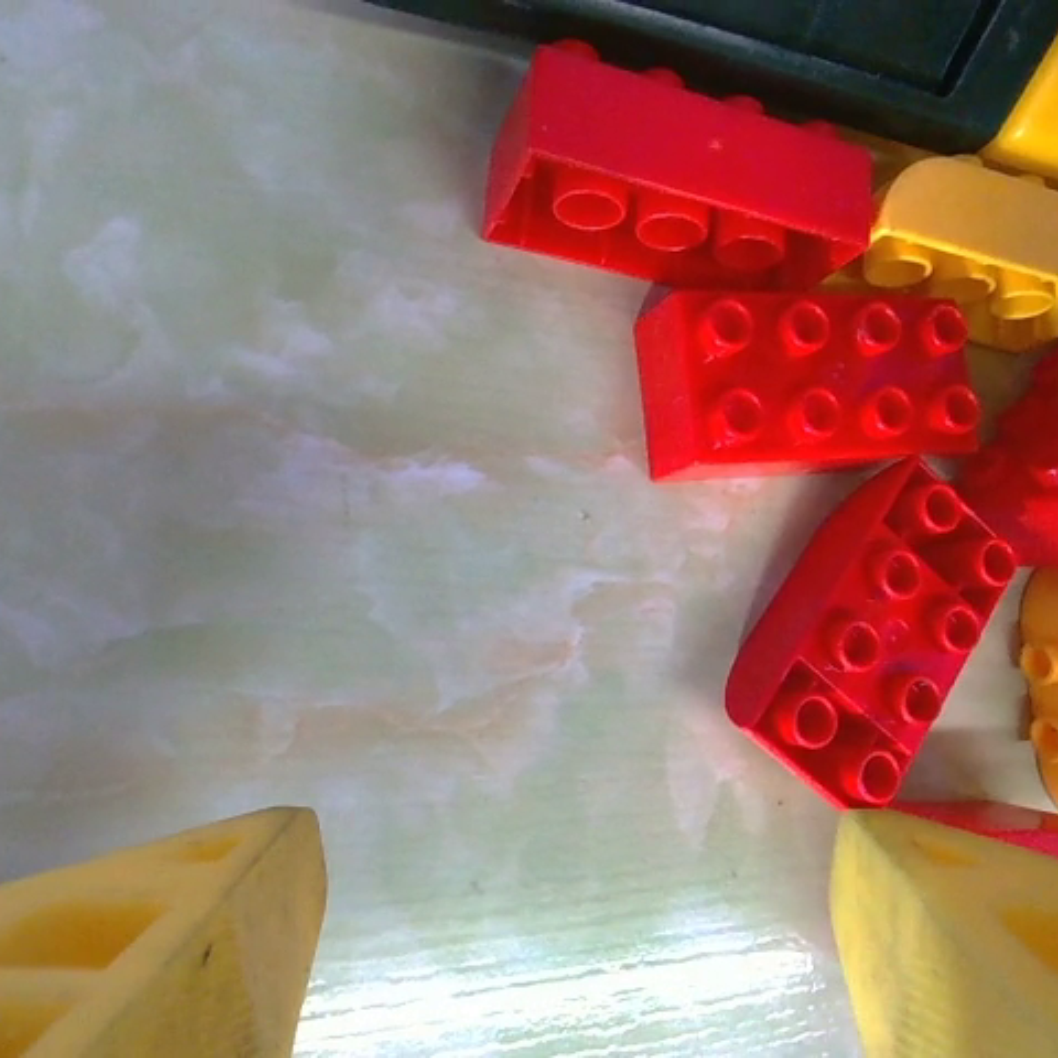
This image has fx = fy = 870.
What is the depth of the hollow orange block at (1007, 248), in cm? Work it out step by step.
Physical size: about 3.3 cm
Edge pixels: (970, 333), (1036, 182)
Size in pixels = sqrt((1036 - 970)^2 + (333 - 182)^2) = 165 px
Distance = focal length * physical size / size in pixels = 870 * 3.3 / 165 = 17.4 cm
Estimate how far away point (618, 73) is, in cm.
14.1
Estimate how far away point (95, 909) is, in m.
0.072
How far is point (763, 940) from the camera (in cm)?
16.4
